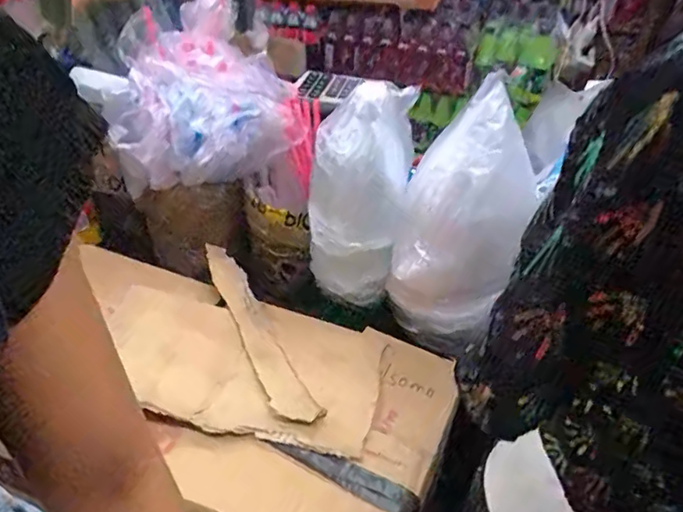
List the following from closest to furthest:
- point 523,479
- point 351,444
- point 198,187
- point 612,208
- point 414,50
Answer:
point 612,208 < point 523,479 < point 351,444 < point 198,187 < point 414,50

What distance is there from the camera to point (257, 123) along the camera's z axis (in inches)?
25.53

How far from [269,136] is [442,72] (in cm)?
126.9

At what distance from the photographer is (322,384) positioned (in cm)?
57.1

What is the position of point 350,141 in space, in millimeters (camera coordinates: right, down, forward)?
(8, -111, 538)

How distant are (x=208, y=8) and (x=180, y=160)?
0.674 feet

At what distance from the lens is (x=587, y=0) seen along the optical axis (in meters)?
1.837

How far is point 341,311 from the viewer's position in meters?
0.727

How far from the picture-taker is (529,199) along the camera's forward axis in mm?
496

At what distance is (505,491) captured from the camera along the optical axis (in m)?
0.439

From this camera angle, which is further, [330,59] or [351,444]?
[330,59]

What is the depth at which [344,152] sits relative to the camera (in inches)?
21.04

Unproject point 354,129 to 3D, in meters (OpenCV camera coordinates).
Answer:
(0.013, -0.123, 0.539)

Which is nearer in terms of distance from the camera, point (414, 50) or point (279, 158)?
point (279, 158)

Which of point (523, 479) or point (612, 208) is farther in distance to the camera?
point (523, 479)

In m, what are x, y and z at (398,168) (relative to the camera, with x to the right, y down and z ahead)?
(0.059, -0.090, 0.574)

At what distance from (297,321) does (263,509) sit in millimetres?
222

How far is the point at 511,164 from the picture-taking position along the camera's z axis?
1.664 ft

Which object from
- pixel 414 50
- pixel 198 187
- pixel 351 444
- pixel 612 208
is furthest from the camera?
pixel 414 50

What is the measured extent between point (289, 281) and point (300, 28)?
52.79 inches

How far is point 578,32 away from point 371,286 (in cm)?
149.2

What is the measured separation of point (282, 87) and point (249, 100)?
0.069 m

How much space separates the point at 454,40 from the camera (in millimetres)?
1812
